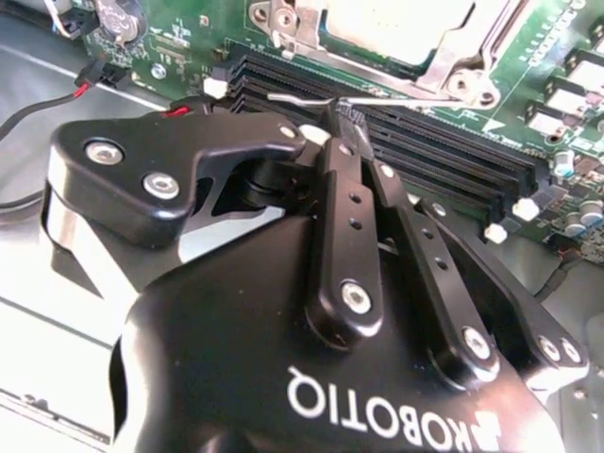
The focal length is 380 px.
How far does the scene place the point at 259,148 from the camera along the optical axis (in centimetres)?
9.6

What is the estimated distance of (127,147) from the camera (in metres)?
0.073

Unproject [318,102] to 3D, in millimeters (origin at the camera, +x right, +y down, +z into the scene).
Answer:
(8, -54, 164)

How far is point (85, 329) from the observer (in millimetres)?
136

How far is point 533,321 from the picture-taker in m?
0.083

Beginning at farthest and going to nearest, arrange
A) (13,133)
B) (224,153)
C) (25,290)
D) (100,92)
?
(100,92) > (13,133) > (25,290) > (224,153)

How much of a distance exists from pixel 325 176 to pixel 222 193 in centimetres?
3.0

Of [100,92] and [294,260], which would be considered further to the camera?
[100,92]

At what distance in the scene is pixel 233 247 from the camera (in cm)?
6.9

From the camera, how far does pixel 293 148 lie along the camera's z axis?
0.103 meters

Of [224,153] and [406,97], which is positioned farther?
[406,97]

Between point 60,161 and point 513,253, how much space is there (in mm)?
198

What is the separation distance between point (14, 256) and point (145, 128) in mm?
109

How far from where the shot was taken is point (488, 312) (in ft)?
0.298

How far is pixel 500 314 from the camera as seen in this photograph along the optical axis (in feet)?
0.287

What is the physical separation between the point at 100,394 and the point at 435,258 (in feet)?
0.384

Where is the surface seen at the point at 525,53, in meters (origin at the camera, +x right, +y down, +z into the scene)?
(0.077, -0.059, 0.127)

